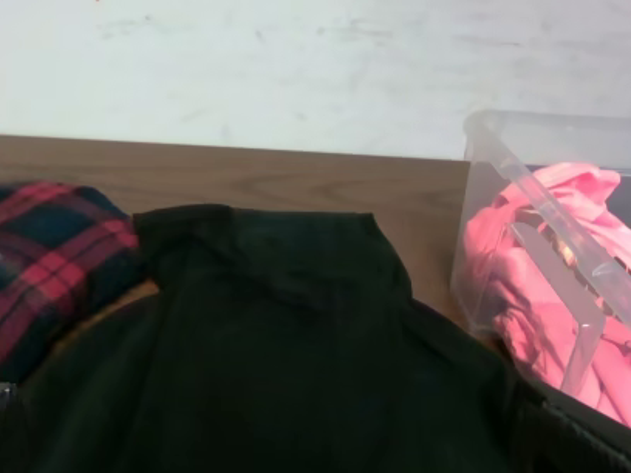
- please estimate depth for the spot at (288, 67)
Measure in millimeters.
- In camera coordinates, the spot at (288, 67) has a depth of 541 millimeters.
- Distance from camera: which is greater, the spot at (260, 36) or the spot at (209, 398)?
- Comparing the spot at (260, 36) with the spot at (209, 398), the object at greater depth is the spot at (260, 36).
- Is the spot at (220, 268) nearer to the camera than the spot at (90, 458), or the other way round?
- Between the spot at (90, 458) and the spot at (220, 268), the one closer to the camera is the spot at (90, 458).
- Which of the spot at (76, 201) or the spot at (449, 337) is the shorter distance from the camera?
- In the comparison between the spot at (76, 201) and the spot at (449, 337), the closer to the camera is the spot at (449, 337).
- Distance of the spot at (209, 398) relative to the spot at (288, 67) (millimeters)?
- The 3D distance between the spot at (288, 67) and the spot at (209, 398) comes to 396 millimeters.
